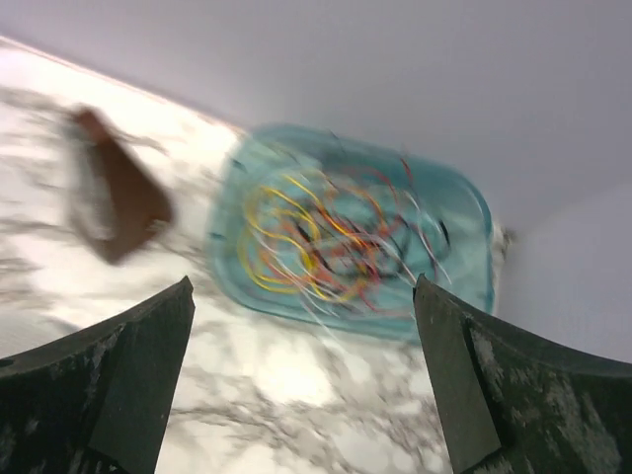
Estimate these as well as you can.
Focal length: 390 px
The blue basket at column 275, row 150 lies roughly 41.1 centimeters from the fingertips.
